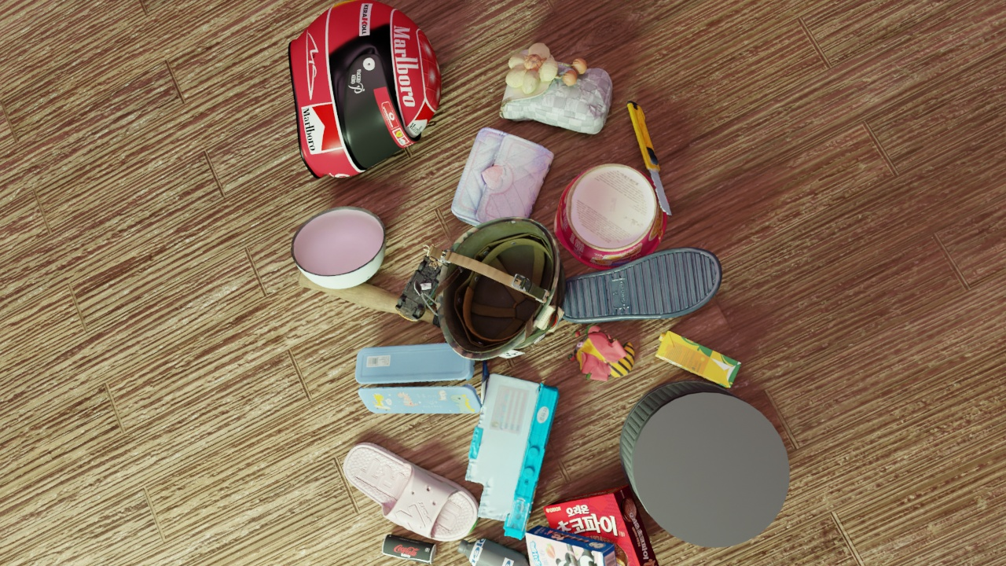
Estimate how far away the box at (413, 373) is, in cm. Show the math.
Edges: (355, 373), (474, 373)
Actual size: about 18.8 cm
Size in pixels = 474 - 355 = 119 px
Focal length: about 720 px
Depth = focal length * actual size / size in pixels = 720 * 18.8 / 119 = 113.7 cm
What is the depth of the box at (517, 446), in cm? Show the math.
Edges: (541, 383), (505, 535)
Actual size: about 23.9 cm
Size in pixels = sqrt((541 - 505)^2 + (535 - 383)^2) = 156 px
Depth = focal length * actual size / size in pixels = 720 * 23.9 / 156 = 110.3 cm
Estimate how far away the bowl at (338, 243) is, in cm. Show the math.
Edges: (291, 248), (385, 248)
Actual size: about 15.4 cm
Size in pixels = 385 - 291 = 94 px
Depth = focal length * actual size / size in pixels = 720 * 15.4 / 94 = 118.0 cm
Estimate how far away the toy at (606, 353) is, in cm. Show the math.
Edges: (571, 354), (635, 354)
Actual size: about 10.0 cm
Size in pixels = 635 - 571 = 64 px
Depth = focal length * actual size / size in pixels = 720 * 10.0 / 64 = 112.5 cm
